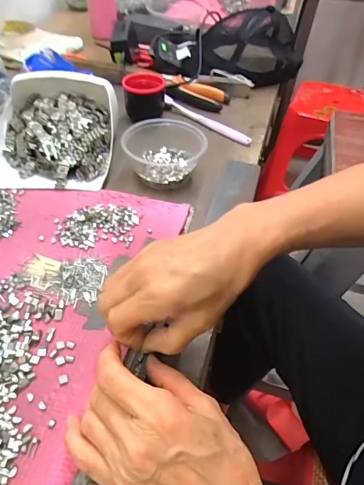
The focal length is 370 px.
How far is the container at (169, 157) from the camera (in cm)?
50.2
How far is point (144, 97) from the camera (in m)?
0.566
